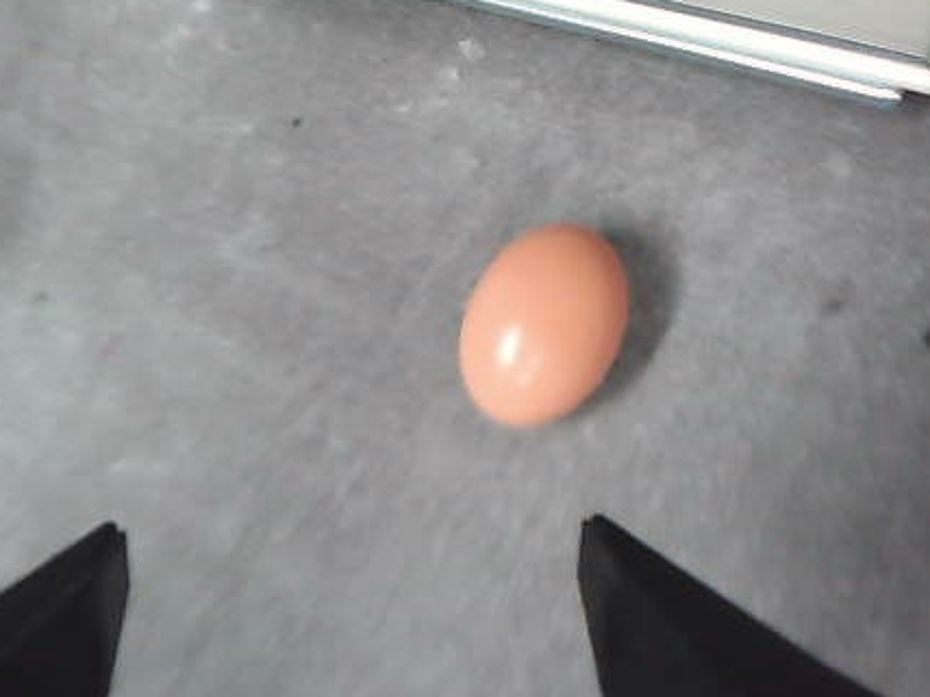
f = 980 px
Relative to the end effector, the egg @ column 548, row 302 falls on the right.
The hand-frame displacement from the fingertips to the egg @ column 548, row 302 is 5.3 cm right, 2.0 cm down and 14.4 cm forward.
